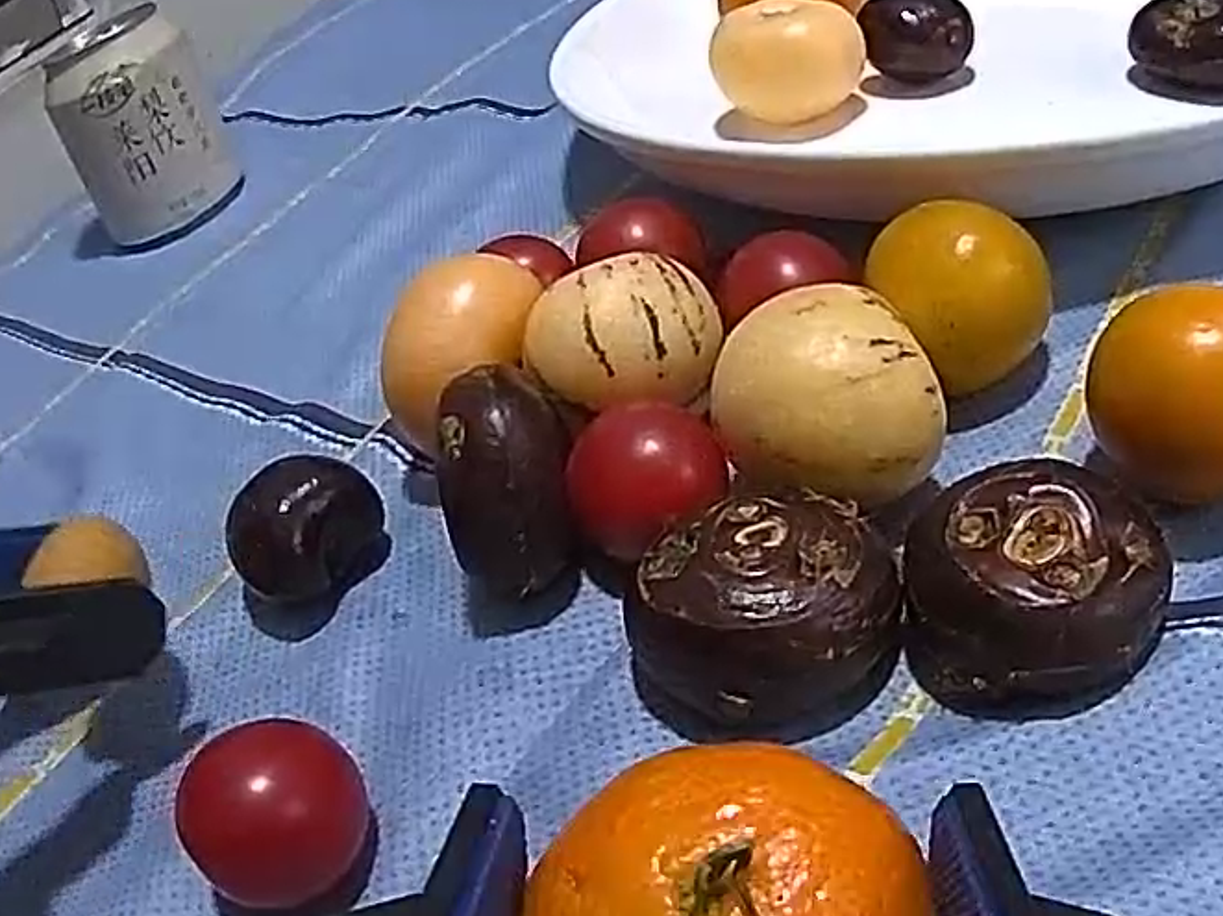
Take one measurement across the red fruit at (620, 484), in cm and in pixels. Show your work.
Physical span ≈ 2.8 cm
Endpoints: (574, 518), (706, 422)
Span in the image = √((706 − 574)² + (518 − 422)²) = 163 px
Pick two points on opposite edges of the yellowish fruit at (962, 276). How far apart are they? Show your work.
Physical span ≈ 3.6 cm
Endpoints: (913, 207), (1022, 360)
Span in the image = √((1022 − 913)² + (360 − 207)²) = 188 px
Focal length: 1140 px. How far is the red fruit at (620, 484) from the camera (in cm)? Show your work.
Distance = focal length × physical span ÷ span in the image = 1140 × 2.8 ÷ 163 = 19.6 cm
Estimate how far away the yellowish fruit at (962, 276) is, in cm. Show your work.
Distance = focal length × physical span ÷ span in the image = 1140 × 3.6 ÷ 188 = 21.8 cm
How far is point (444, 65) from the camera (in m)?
0.474
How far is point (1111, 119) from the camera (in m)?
0.277
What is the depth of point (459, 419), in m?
0.190
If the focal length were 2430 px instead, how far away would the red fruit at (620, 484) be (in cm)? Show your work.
Distance = focal length × physical span ÷ span in the image = 2430 × 2.8 ÷ 163 = 41.7 cm
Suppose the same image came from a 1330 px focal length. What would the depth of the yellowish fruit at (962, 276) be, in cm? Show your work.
Distance = focal length × physical span ÷ span in the image = 1330 × 3.6 ÷ 188 = 25.5 cm
